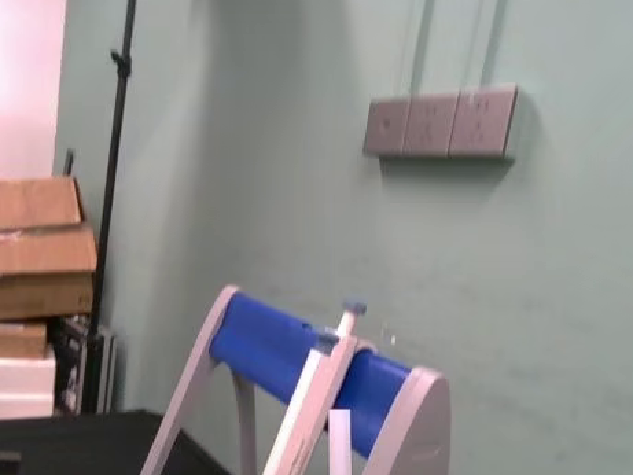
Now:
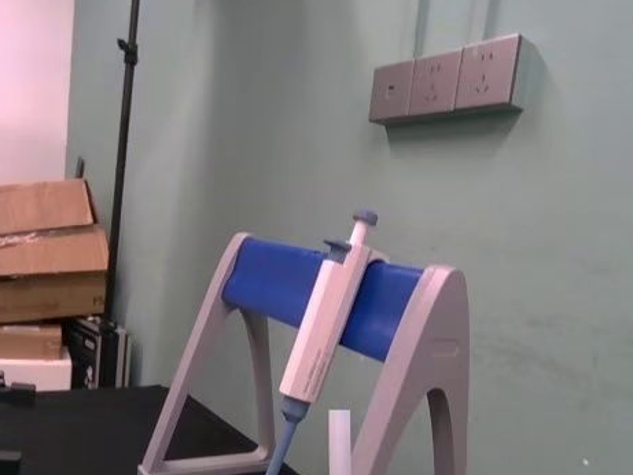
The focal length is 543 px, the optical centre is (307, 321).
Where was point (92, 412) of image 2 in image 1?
[76, 444]
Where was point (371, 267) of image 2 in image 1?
[357, 356]
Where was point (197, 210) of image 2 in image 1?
[186, 219]
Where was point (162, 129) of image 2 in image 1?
[154, 132]
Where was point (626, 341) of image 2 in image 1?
[604, 401]
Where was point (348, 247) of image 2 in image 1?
[335, 340]
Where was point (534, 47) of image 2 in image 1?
[530, 99]
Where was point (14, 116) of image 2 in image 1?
[2, 103]
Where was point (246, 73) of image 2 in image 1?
[241, 86]
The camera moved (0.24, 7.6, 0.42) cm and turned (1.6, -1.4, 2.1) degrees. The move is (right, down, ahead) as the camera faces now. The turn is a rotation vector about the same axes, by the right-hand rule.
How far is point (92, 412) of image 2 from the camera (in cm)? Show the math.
Same point in image 1: (76, 444)
Lens distortion: small
Corrected for the turn = (76, 444) rotated by (-1.6, 1.4, -2.1) degrees = (95, 467)
Disparity in y = 467 - 412 = 55 px
Pixels from centre = 467 - 321 = 146 px
Depth = (focal length * move down - pixels from centre * move ahead) / disparity = (543 * 7.6 - 146 * 0.42) / 55 = (4126.8 - 61.32) / 55 = 4065.48 / 55 = 73.9 cm
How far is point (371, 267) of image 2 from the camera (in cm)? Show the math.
Same point in image 1: (357, 356)
Lens distortion: small
Corrected for the turn = (357, 356) rotated by (-1.6, 1.4, -2.1) degrees = (372, 369)
Disparity in y = 369 - 267 = 102 px
Pixels from centre = 369 - 321 = 48 px
Depth = (focal length * move down - pixels from centre * move ahead) / disparity = (543 * 7.6 - 48 * 0.42) / 102 = (4126.8 - 20.16) / 102 = 4106.64 / 102 = 40.3 cm
